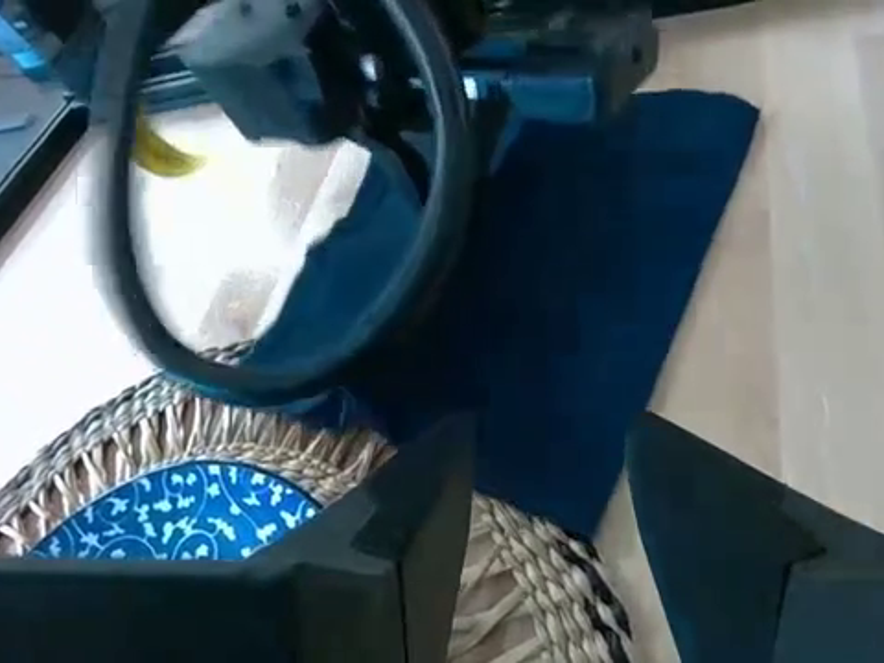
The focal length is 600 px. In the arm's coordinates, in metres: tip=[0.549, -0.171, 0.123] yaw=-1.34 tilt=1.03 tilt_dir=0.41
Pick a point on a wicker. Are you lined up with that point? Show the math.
Wicker: pixel (540, 614)
Spot straight below the gripper: (630, 598)
Gap right in the picture ≈ -0.031 m
Gap up in the picture ≈ -0.003 m
Picture right, in the arm's axes = (cos(yaw), sin(yaw)) = (cos(-1.34), sin(-1.34)) = (0.229, -0.973)
Picture up, in the arm's axes = (-sin(yaw), cos(yaw)) = (0.973, 0.229)
Move = gap right · picture right + gap up · picture up = -0.031 · (0.229, -0.973) + (-0.003) · (0.973, 0.229) = (-0.010, 0.029) m
Target = tip + move = (0.549, -0.171) + (-0.010, 0.029) = (0.539, -0.142) m
Length of the move = √((-0.010)² + 0.029²) = 0.031 m
Lined up (within 0.02 m)? 0.031 ≥ 0.02, so no
